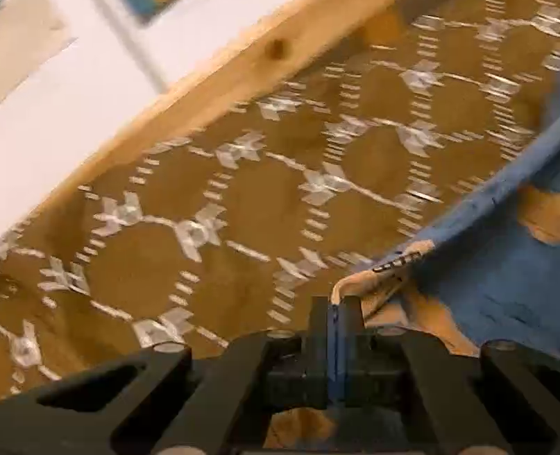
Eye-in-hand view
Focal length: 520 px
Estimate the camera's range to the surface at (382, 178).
0.387 metres.
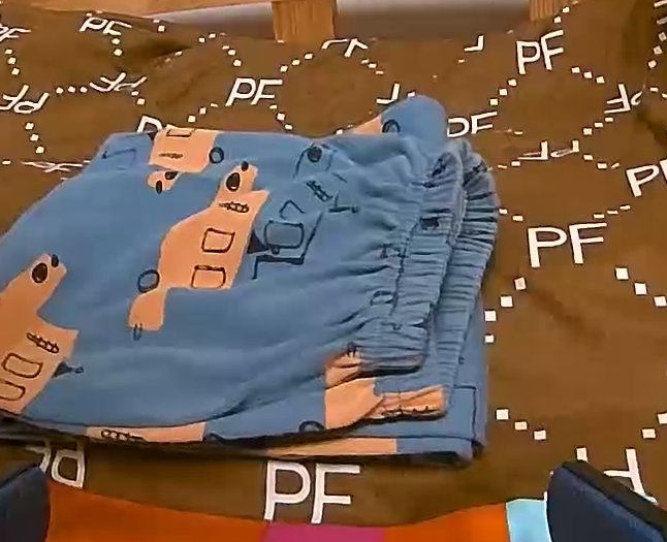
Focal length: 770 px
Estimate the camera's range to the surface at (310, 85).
0.517 metres.
